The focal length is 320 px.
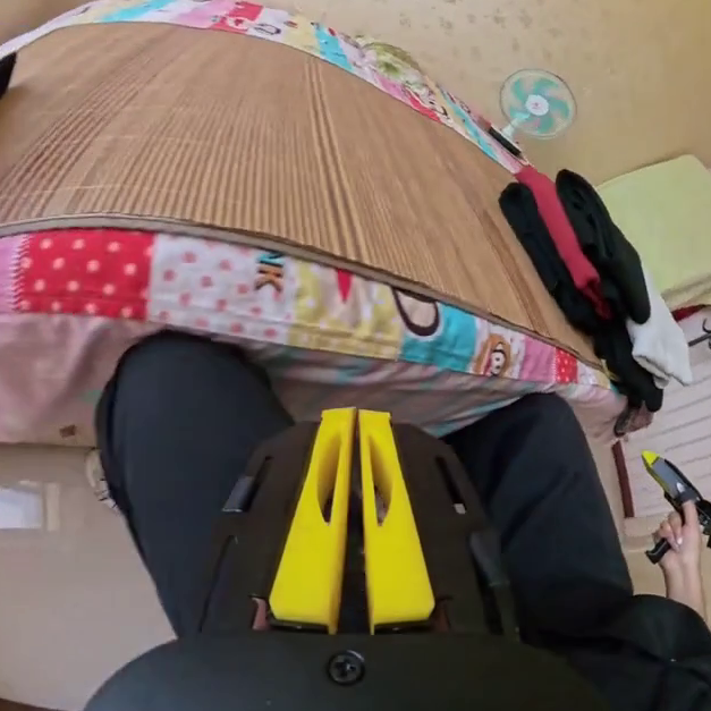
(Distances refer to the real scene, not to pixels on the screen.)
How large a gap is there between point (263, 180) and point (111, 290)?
0.185m

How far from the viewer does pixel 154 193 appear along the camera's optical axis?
0.231 metres

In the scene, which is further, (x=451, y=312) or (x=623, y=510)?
(x=623, y=510)

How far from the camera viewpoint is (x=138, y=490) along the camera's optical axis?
0.171 metres

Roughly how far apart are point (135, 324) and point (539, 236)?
0.723m

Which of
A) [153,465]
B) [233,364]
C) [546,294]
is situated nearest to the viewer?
[153,465]

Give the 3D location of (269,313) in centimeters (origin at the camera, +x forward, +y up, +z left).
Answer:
(26.7, 3.7, 7.2)

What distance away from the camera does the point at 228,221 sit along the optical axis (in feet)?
0.829

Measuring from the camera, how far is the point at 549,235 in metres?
0.598

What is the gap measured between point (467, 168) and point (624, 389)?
27.08 inches

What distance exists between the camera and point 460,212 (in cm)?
54.7

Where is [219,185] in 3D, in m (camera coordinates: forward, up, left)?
(0.270, 0.165, 0.126)

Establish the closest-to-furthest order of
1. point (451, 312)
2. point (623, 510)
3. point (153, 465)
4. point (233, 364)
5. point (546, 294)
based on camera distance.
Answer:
1. point (153, 465)
2. point (233, 364)
3. point (451, 312)
4. point (546, 294)
5. point (623, 510)

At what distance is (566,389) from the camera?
0.523 meters

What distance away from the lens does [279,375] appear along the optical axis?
316mm

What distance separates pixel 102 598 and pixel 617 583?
942 millimetres

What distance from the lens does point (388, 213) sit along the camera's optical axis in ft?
1.324

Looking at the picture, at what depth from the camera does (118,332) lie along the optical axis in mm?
221

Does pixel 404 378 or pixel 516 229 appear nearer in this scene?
pixel 404 378

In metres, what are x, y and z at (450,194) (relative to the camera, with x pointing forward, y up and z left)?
(0.569, 0.314, -0.177)

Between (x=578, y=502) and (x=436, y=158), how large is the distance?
720mm

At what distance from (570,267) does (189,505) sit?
716mm

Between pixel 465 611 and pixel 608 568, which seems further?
pixel 608 568
